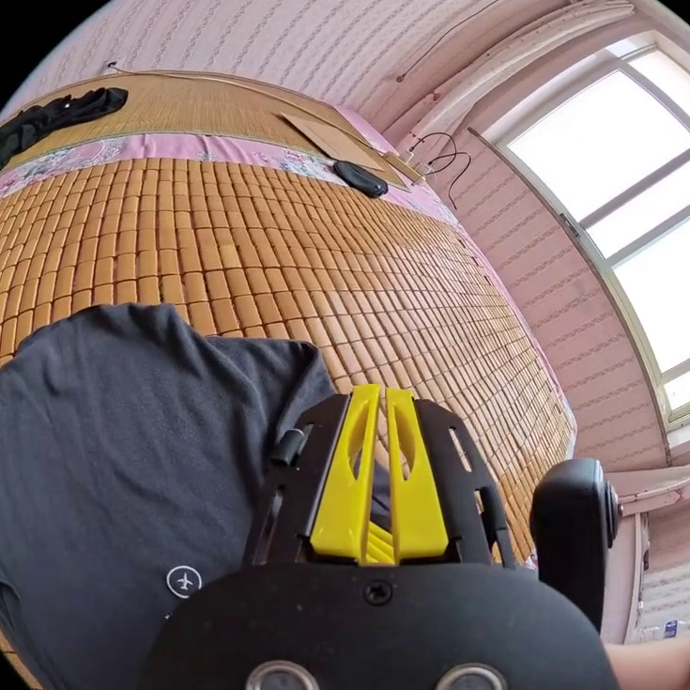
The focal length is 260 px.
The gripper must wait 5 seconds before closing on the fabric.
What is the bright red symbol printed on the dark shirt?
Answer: The symbol on the dark shirt is white, not red, and shows an airplane in a circle.
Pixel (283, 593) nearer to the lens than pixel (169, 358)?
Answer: Yes
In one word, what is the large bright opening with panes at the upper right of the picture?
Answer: Window
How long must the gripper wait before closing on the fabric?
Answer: 5 seconds
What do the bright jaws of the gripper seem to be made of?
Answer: Yellow plastic
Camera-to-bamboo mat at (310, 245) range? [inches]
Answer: 16.9 inches
